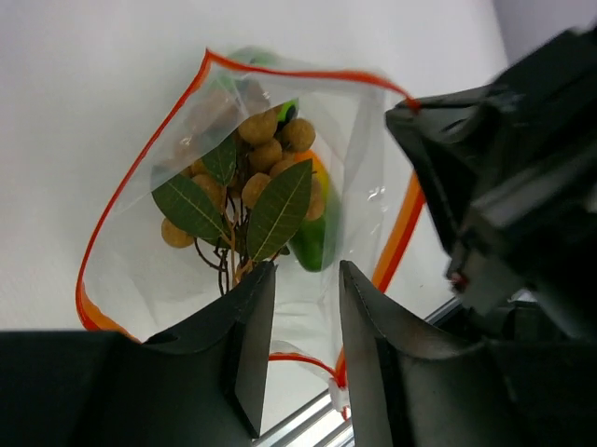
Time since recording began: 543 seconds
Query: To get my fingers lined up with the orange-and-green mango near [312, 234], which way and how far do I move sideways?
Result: 0.6 centimeters to the right
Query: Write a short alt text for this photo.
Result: A clear bag with orange edging, holding round brown fruit with leaves and a green and orange fruit, seen past dark gripper fingers.
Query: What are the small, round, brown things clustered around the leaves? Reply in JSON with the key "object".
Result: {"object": "longan-like fruit"}
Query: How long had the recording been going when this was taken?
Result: The recording had been going for 543 seconds.
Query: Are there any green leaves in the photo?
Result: Yes, there are dark green leaves on a stem with brown fruit.
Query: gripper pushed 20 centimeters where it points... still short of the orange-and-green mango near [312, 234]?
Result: No
